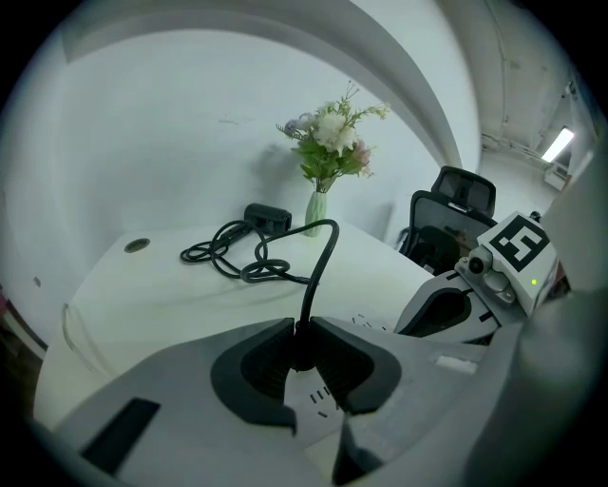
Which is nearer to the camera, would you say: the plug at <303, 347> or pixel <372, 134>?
the plug at <303, 347>
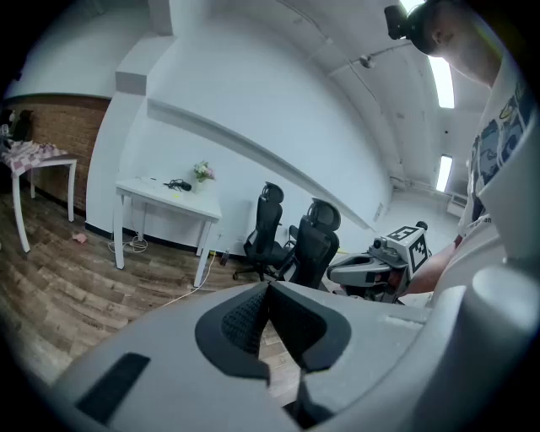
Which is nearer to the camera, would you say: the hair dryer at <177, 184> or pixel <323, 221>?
pixel <323, 221>
